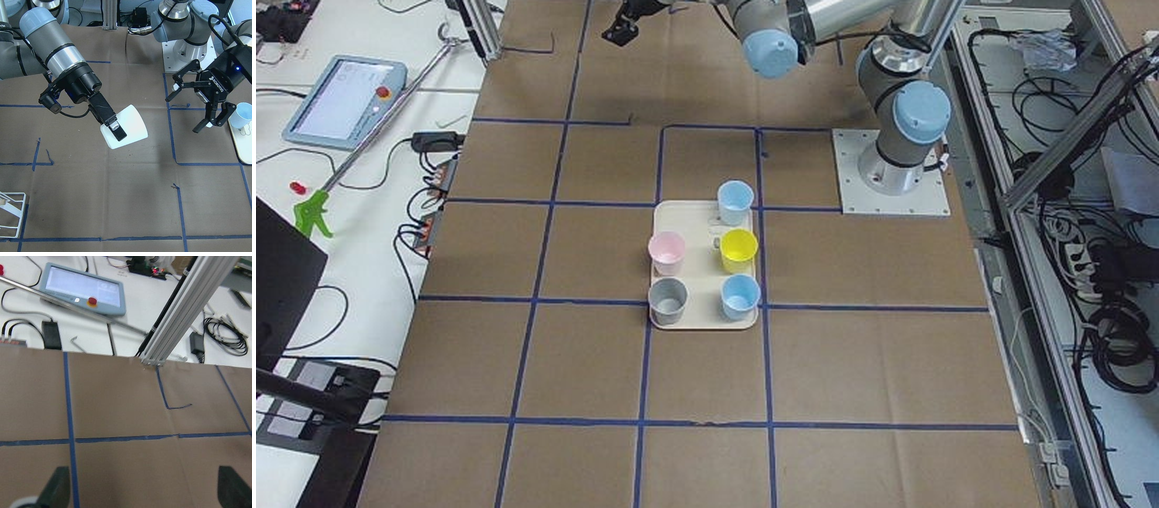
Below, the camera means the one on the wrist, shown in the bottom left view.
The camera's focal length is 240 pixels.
Question: Please tell me the depth of the aluminium post near 183,308 as seen from the camera. Tell me briefly.
Answer: I'd estimate 52.1 cm.

Question: Can you tell how far the teach pendant near 86,289 is from the camera? Tell me briefly.
Answer: Roughly 86.8 cm.

Question: How far does the surface at 201,474 lie from the point of view of this shot? Tell me briefly.
Answer: Somewhere near 53.9 cm.

